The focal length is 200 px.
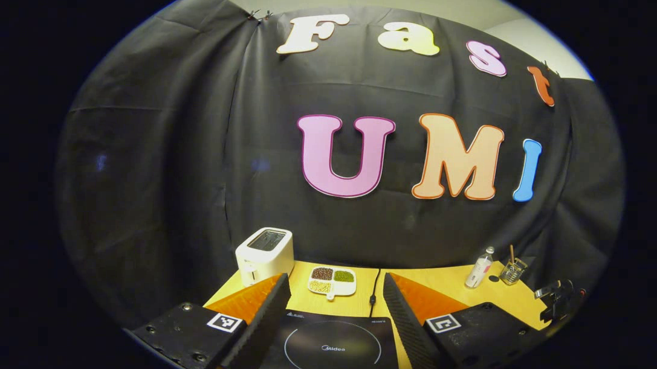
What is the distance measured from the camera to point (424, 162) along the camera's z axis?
559mm

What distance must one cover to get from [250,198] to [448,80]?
880 millimetres

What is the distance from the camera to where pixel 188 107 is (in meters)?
0.506

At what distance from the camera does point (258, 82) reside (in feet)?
2.008

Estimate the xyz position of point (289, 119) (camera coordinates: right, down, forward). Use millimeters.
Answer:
(-137, -256, 624)

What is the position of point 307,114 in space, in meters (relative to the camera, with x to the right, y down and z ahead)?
(-0.071, -0.267, 0.606)

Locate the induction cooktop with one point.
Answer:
(332, 349)

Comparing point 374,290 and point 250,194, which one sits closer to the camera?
point 374,290

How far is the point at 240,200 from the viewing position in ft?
2.269

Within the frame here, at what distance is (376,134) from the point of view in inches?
22.27

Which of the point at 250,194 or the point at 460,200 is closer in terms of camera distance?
the point at 460,200

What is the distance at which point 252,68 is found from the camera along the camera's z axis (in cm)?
60.3

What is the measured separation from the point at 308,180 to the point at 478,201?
627mm

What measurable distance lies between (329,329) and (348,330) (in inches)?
1.77

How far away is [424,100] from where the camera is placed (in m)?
0.511

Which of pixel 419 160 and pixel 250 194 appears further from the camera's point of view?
pixel 250 194

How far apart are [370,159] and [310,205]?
277 mm

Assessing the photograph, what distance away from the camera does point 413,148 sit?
560 millimetres
